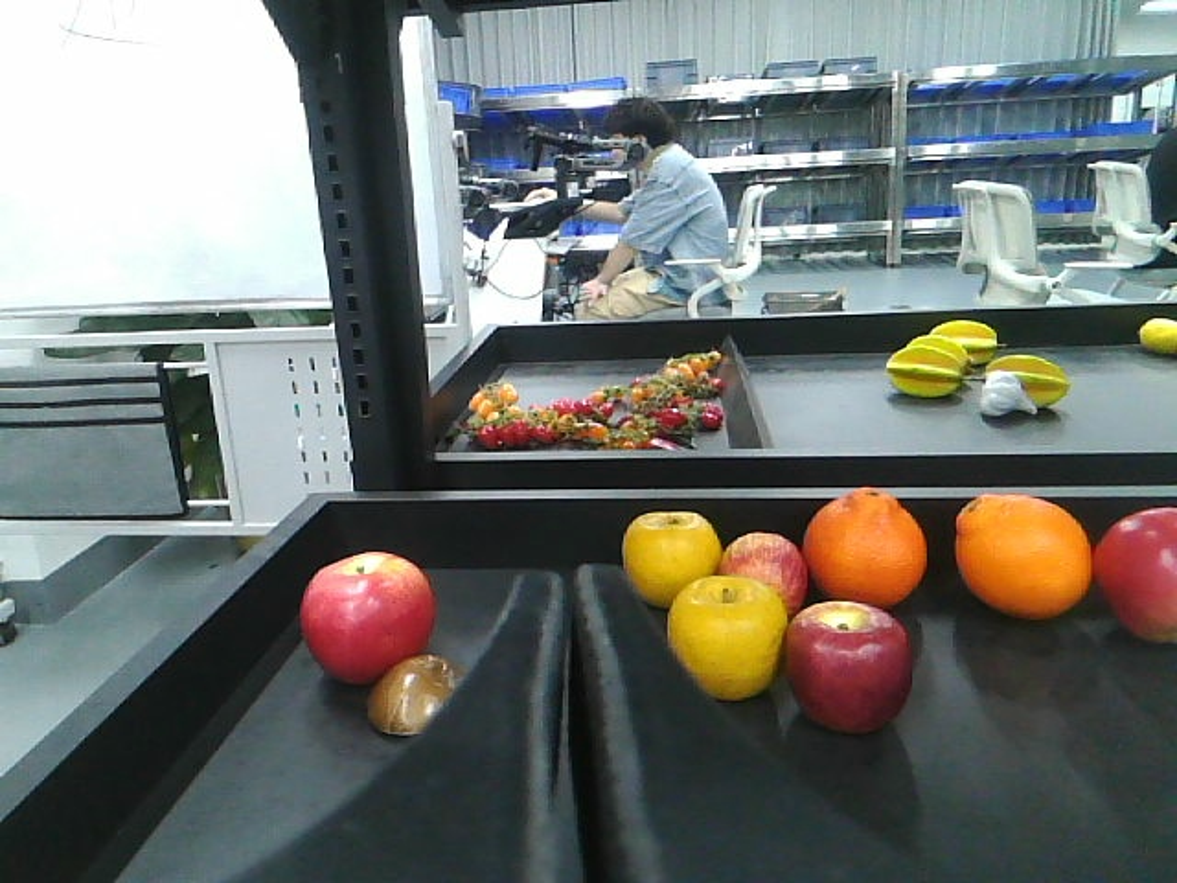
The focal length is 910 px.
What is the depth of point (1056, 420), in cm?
116.4
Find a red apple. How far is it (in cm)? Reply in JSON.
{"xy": [850, 666], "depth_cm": 56.5}
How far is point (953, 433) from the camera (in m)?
1.14
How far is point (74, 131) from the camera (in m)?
1.80
